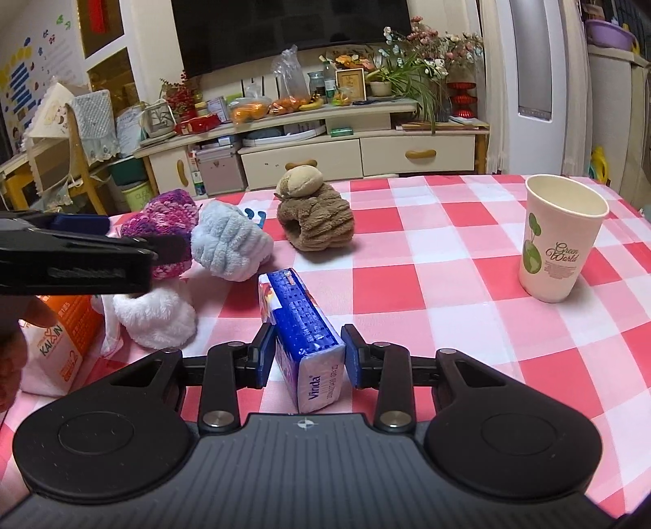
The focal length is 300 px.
Question: Give a pixel on the blue Vinda tissue pack, and its distance along the optical axis in m.
Answer: (x=305, y=322), 0.118 metres

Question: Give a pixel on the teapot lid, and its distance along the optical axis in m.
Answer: not in frame

